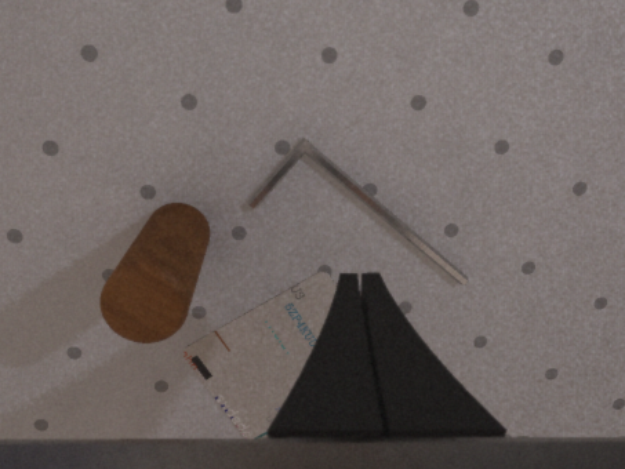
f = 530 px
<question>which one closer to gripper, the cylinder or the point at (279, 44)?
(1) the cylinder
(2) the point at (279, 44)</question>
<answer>(1) the cylinder</answer>
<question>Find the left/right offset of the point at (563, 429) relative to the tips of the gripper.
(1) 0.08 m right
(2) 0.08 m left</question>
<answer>(1) 0.08 m right</answer>
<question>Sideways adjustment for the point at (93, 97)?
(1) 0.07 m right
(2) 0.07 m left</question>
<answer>(2) 0.07 m left</answer>
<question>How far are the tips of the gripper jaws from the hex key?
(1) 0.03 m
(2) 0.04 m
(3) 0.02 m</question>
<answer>(2) 0.04 m</answer>
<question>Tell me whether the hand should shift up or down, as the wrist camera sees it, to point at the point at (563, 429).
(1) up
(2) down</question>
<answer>(2) down</answer>
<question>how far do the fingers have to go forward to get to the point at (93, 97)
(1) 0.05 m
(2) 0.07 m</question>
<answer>(1) 0.05 m</answer>
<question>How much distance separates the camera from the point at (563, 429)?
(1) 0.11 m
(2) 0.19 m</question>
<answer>(2) 0.19 m</answer>
